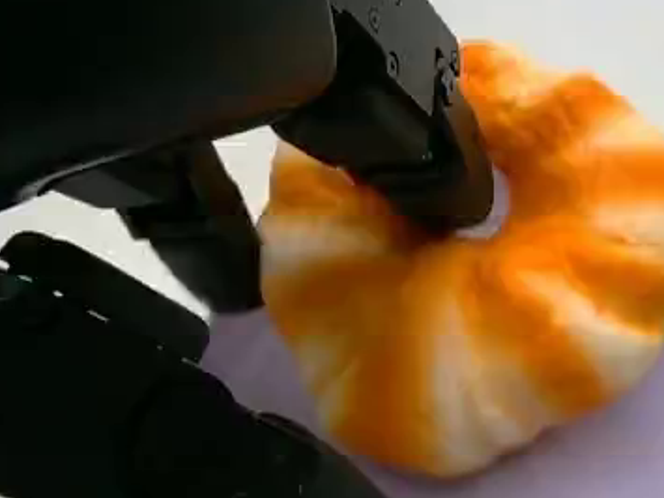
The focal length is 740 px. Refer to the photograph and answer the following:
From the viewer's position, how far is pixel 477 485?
19.3cm

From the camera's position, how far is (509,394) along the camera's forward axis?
0.498 ft

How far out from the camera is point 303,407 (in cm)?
22.2

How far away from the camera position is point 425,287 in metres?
0.15

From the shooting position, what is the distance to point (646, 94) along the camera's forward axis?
28.6 centimetres

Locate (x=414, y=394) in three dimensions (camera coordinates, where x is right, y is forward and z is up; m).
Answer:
(0.017, 0.154, -0.031)

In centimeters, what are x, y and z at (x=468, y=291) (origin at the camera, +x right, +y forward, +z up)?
(2.8, 15.2, -0.9)

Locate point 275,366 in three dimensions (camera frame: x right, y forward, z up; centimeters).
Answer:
(-1.8, 23.3, -3.7)

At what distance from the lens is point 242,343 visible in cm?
23.7

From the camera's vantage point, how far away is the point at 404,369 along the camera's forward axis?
6.06 inches

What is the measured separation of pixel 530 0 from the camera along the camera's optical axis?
1.157ft

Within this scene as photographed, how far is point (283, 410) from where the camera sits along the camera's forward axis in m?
0.22
